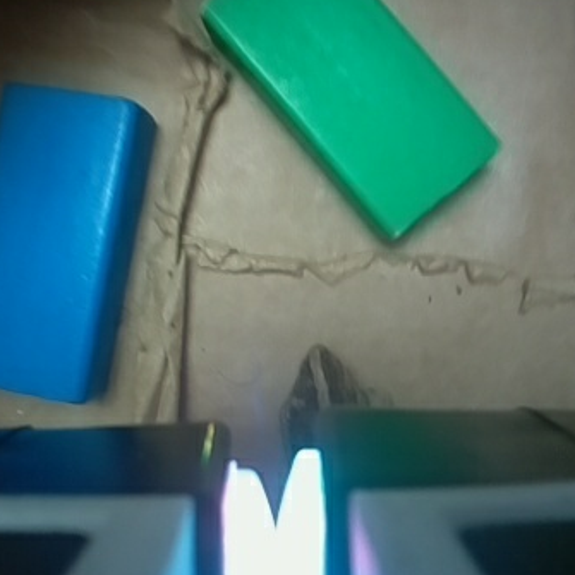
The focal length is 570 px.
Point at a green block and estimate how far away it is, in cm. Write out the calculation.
Position in the image: (393, 133)
Edge pixels: (293, 128), (406, 31)
Apparent size = sqrt((406 - 293)^2 + (128 - 31)^2) = 149 px
Real size: about 2.9 cm
Distance from the camera = focal length * real size / apparent size = 570 * 2.9 / 149 = 11.1 cm
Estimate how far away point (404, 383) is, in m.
0.126
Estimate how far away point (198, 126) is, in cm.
12.5
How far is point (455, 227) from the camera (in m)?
0.125
